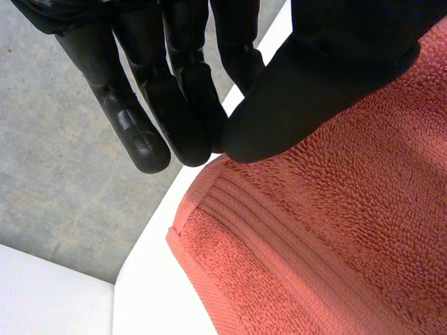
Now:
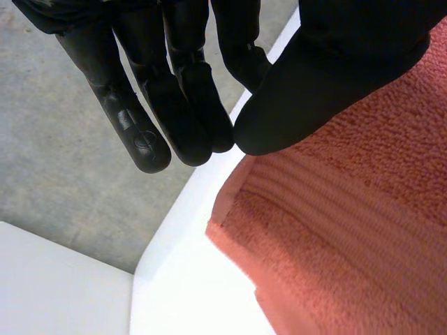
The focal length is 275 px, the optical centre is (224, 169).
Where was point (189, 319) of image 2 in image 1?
[170, 322]
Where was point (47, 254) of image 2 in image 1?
[27, 268]
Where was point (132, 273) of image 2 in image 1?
[113, 283]
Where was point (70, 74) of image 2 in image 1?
[51, 92]
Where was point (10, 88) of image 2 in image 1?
out of view
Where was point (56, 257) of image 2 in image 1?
[36, 270]
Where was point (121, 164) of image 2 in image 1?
[101, 178]
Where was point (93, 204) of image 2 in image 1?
[73, 217]
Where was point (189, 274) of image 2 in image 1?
[169, 281]
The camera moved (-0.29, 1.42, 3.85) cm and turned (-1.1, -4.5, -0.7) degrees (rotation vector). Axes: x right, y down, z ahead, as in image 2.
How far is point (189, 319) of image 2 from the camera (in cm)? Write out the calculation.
Same point in image 1: (170, 322)
Lens distortion: small
Corrected for the turn = (170, 322) rotated by (1.1, 4.5, 0.7) degrees = (191, 313)
Parallax in y = 313 - 319 = -6 px, too small to triangulate
Depth by eye: about 27.5 cm
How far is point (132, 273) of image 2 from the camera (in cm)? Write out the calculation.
Same point in image 1: (113, 283)
Lens distortion: small
Corrected for the turn = (113, 283) rotated by (1.1, 4.5, 0.7) degrees = (137, 273)
Parallax in x = 137 - 132 = 5 px, too small to triangulate
Depth by eye: about 59.5 cm
